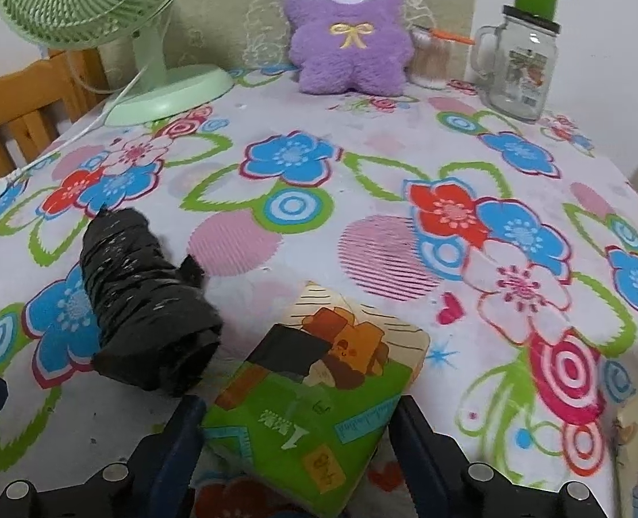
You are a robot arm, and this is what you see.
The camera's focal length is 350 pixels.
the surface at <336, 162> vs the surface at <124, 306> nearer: surface at <124, 306>
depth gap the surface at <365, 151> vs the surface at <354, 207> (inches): 2.0
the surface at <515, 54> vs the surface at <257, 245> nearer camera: surface at <257, 245>
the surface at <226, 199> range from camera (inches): 8.7
